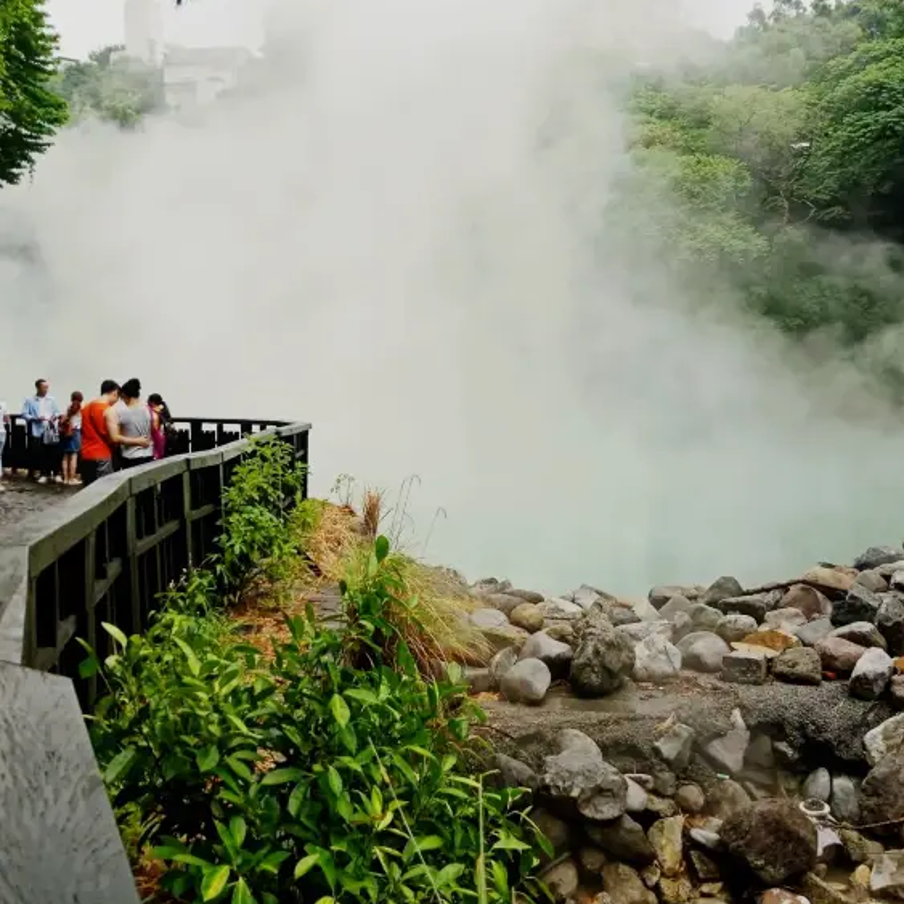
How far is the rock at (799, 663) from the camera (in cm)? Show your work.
Edges: (771, 665), (821, 665)
Real size ≈ 36.3 cm
Size in pixels = 821 − 771 = 50 px
Focal length ≈ 950 px
Depth = focal length × real size / size in pixels = 950 × 36.3 / 50 = 689.7 cm
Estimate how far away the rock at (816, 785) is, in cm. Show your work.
Edges: (819, 767), (819, 802)
Real size ≈ 21.4 cm
Size in pixels = 802 − 767 = 35 px
Depth = focal length × real size / size in pixels = 950 × 21.4 / 35 = 580.9 cm
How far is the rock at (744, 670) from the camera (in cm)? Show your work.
Edges: (721, 667), (767, 667)
Real size ≈ 33.2 cm
Size in pixels = 767 − 721 = 46 px
Depth = focal length × real size / size in pixels = 950 × 33.2 / 46 = 685.7 cm
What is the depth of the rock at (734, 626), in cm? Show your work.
Edges: (716, 628), (758, 628)
Real size ≈ 35.0 cm
Size in pixels = 758 − 716 = 42 px
Depth = focal length × real size / size in pixels = 950 × 35.0 / 42 = 791.7 cm
